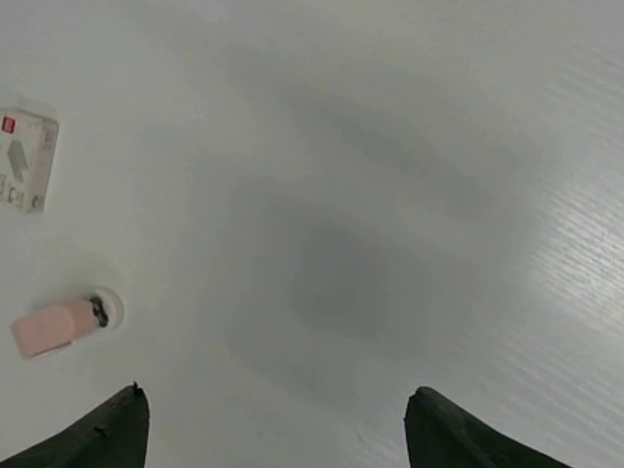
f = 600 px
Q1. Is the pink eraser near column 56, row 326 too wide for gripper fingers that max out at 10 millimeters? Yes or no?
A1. Yes

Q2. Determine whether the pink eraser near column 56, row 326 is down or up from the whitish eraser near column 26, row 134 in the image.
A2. Down

